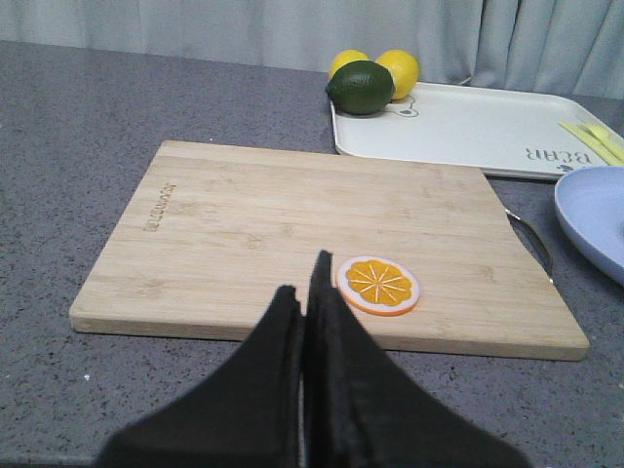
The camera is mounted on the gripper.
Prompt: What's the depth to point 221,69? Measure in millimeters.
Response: 737 mm

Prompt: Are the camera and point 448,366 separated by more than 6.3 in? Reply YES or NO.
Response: YES

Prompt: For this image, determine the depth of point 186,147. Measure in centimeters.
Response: 47.8 cm

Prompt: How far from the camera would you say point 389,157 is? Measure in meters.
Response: 0.540 m

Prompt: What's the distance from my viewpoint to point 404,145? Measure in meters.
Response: 0.570 m

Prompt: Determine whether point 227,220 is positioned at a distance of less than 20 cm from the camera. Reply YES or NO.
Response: NO

